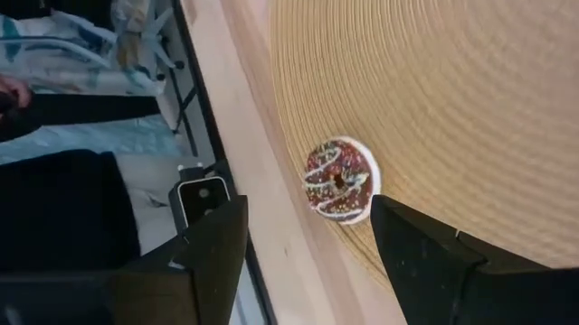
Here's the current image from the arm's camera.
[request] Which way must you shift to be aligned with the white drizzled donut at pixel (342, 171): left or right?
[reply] right
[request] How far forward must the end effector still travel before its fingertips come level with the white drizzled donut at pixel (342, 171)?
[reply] 5.2cm
